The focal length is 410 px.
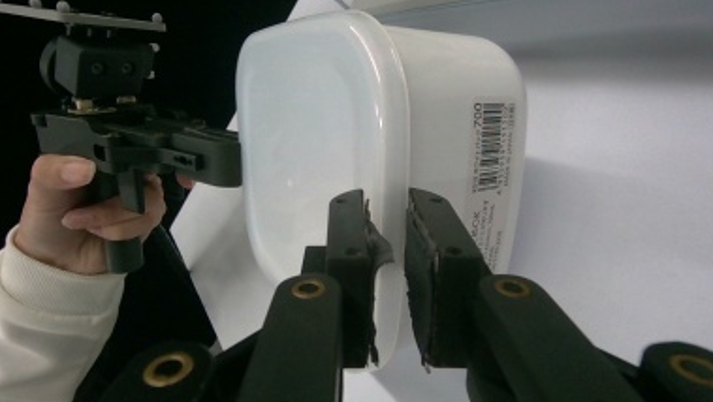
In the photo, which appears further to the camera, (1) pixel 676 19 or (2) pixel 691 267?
(1) pixel 676 19

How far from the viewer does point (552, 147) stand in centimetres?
17.9

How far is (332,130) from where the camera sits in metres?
0.152

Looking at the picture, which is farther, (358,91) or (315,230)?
(315,230)

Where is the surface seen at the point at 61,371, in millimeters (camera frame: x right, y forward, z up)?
(-223, 302, -129)

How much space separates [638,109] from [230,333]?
30.2 cm

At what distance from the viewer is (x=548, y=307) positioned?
0.066 metres

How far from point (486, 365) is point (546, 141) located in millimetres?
139

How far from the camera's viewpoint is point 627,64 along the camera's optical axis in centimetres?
16.8

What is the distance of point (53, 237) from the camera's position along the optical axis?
0.257 metres

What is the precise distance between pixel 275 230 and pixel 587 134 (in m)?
0.144

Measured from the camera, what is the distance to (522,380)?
0.181ft

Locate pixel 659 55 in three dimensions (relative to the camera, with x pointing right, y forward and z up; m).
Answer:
(0.118, 0.160, 0.057)

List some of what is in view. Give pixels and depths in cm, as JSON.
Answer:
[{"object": "barcode label", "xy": [493, 145], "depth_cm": 14.0}]

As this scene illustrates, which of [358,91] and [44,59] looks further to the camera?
[44,59]

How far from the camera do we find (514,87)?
0.143 meters

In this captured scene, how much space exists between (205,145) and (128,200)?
0.214 ft

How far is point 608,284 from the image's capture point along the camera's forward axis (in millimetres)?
143
